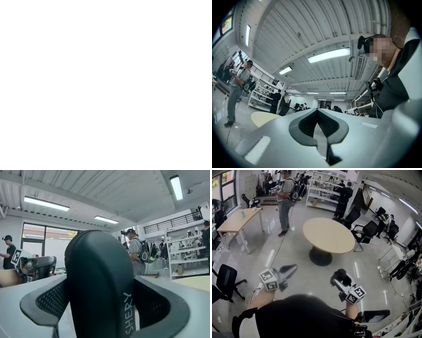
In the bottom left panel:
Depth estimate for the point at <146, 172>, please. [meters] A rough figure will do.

1.4 m.

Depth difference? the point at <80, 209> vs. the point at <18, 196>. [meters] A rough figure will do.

1.4 m.

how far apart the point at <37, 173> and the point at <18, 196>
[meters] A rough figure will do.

1.2 m.

